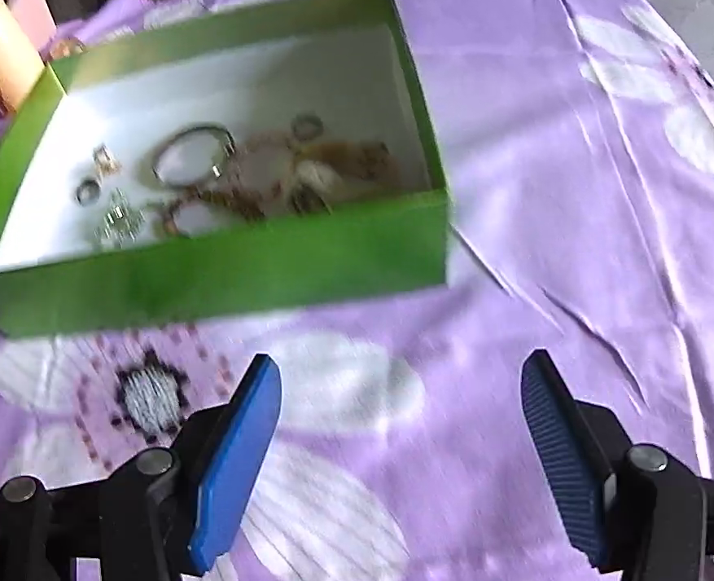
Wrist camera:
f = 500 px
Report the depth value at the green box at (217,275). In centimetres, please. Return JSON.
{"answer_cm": 22.4}

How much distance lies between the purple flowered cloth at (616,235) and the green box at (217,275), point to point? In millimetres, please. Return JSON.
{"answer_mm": 216}

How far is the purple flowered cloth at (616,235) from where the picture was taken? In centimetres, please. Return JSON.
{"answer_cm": 25.9}

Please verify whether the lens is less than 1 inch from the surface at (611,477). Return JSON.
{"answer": false}

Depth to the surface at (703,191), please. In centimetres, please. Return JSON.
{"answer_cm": 26.4}

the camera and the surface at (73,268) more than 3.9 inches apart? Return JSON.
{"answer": true}

